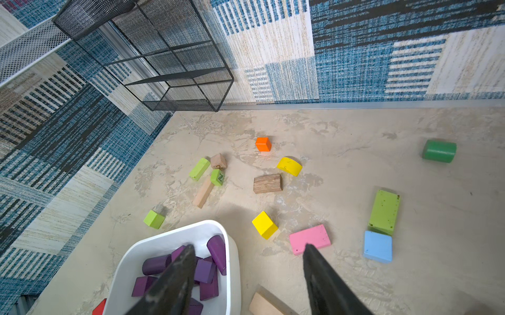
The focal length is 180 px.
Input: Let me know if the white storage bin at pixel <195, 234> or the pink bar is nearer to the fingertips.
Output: It would be the pink bar.
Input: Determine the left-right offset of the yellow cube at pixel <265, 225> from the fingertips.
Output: Something like 0.026 m to the right.
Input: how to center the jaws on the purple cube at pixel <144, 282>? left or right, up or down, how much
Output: The move is 0.209 m to the left and 0.277 m down.
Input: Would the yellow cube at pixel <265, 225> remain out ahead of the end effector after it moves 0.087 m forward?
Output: Yes
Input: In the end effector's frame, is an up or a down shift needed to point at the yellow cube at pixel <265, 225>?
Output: For pointing at the yellow cube at pixel <265, 225>, the required vertical shift in gripper coordinates is down.
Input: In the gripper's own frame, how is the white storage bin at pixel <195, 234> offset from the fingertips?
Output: In the gripper frame, the offset from the fingertips to the white storage bin at pixel <195, 234> is 0.110 m to the left, 0.199 m down and 0.187 m forward.
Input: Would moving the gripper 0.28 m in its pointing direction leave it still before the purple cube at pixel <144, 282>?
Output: No
